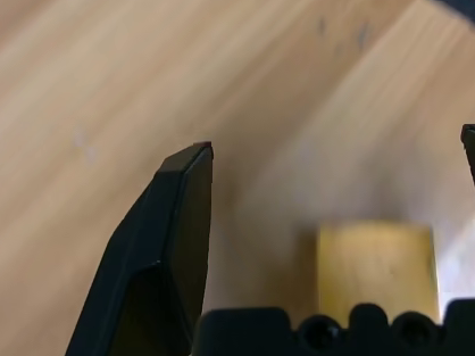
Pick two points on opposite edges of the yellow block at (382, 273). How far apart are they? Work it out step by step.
Actual size ≈ 4.3 cm
Endpoints: (318, 277), (434, 270)
Apparent size = sqrt((434 - 318)^2 + (277 - 270)^2) = 116 px
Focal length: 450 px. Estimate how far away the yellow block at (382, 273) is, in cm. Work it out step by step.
Depth = focal length * actual size / apparent size = 450 * 4.3 / 116 = 16.7 cm
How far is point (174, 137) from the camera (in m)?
0.20
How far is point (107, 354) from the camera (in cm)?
6.2
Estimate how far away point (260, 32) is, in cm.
21.3
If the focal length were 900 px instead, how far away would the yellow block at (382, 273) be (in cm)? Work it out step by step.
Depth = focal length * actual size / apparent size = 900 * 4.3 / 116 = 33.4 cm
